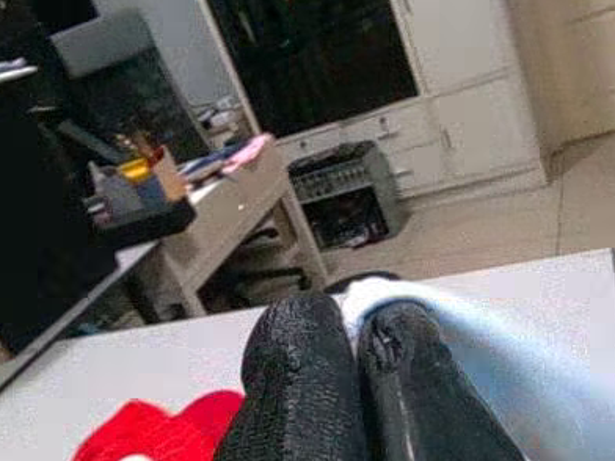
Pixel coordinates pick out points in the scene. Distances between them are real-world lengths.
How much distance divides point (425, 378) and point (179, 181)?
1.273 meters

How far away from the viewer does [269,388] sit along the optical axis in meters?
0.069

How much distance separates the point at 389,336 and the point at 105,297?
3.213 feet

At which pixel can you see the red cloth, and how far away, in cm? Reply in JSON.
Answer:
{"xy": [140, 446], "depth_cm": 50.2}

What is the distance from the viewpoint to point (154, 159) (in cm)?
124.2

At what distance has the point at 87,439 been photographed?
1.832 ft

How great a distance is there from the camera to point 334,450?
6.0cm

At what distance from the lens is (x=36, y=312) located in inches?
35.10

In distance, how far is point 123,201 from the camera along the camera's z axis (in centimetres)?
118.6

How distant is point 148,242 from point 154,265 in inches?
1.89

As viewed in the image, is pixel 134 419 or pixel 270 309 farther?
pixel 134 419

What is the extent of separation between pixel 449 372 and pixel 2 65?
1011 millimetres

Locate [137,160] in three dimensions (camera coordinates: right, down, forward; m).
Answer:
(-0.318, -0.128, 1.194)

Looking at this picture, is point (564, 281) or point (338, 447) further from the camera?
point (564, 281)

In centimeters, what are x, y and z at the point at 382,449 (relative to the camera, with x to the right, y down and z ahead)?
(0.8, 2.2, 6.4)

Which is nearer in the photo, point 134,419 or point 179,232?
point 134,419

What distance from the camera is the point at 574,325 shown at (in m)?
0.477

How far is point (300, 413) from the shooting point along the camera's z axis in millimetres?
64
